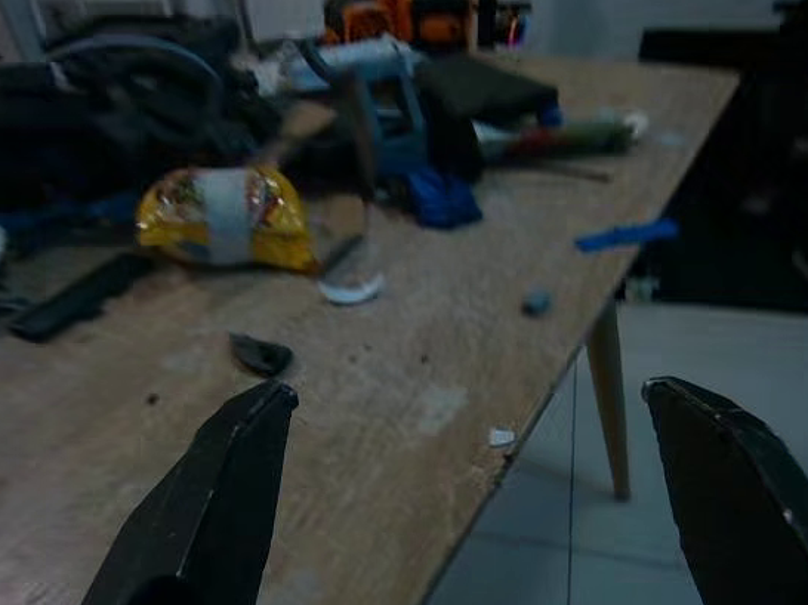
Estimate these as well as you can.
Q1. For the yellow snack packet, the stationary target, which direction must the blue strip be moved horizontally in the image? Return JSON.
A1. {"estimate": "left"}

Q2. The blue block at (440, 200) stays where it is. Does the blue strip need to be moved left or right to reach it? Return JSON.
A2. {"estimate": "left"}

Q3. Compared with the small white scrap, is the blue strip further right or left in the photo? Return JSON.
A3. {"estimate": "right"}

